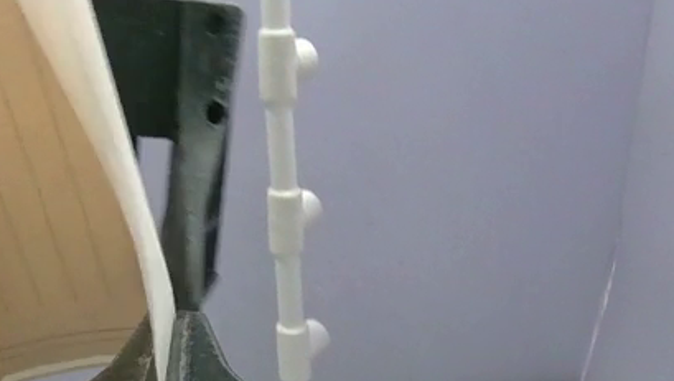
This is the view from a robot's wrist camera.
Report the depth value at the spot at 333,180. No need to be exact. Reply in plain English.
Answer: Roughly 820 millimeters.
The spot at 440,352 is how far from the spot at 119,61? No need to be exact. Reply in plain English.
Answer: I'd say 761 millimeters.
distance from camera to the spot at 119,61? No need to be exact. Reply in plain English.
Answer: I'd say 246 millimeters.
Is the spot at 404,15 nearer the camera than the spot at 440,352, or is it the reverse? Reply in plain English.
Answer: Closer: the spot at 404,15
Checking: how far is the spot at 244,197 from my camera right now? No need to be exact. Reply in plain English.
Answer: 792 millimeters, roughly.
